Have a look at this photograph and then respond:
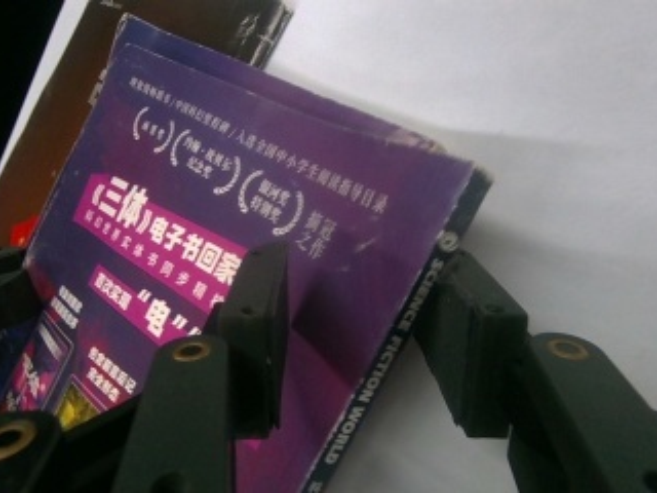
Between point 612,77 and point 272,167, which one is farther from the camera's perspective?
point 272,167

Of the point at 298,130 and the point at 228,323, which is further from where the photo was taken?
the point at 298,130

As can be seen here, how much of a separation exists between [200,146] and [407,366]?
4.07 inches

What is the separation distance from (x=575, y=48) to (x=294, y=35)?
3.92 inches

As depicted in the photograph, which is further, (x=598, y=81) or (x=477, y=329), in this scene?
(x=598, y=81)

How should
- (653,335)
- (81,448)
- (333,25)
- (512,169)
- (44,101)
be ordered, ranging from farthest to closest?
(44,101) → (333,25) → (512,169) → (653,335) → (81,448)

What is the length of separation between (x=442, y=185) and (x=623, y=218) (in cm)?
3.8

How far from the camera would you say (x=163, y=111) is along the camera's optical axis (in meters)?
0.170

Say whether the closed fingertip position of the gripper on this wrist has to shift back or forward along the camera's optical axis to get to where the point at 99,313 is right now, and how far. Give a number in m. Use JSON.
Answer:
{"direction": "forward", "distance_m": 0.057}

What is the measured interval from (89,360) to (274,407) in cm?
12.5

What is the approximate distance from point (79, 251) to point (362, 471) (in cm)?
14.7

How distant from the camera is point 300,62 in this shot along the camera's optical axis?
0.531ft

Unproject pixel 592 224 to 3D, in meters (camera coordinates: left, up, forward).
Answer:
(-0.055, 0.004, 0.095)

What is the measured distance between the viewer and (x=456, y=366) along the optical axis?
76 mm

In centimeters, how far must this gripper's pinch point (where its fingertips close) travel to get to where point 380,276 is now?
2.1

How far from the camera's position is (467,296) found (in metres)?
0.074

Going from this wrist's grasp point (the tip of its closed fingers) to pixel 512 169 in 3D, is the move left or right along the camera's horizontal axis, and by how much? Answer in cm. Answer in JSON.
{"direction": "right", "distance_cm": 3.9}

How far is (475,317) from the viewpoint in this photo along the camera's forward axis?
0.231ft

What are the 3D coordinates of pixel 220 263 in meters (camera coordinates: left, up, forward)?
(0.032, -0.005, 0.131)

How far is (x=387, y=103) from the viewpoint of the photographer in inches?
5.27

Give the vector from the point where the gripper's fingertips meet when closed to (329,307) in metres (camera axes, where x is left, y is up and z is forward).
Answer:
(0.005, -0.006, -0.015)

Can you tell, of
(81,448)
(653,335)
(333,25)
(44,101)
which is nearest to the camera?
(81,448)

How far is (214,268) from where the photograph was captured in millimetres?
132

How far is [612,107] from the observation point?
3.85 inches

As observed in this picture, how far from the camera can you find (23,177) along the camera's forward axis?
293 millimetres

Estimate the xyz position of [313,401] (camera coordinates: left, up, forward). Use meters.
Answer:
(0.003, -0.033, 0.095)

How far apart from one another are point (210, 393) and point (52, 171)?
268mm
